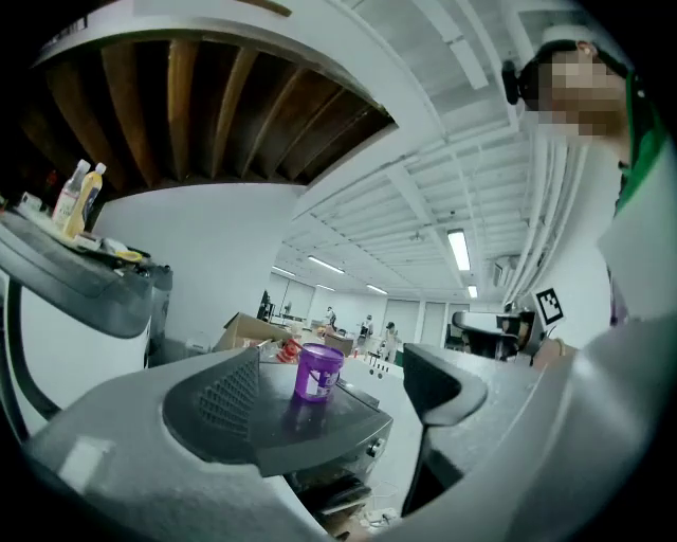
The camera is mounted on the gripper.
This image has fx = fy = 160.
Find how much deeper the surface at x=331, y=227 is than the purple cup at x=318, y=372 in this image. (Unit: cm) 261
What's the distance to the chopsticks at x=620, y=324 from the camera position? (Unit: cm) Not in frame.
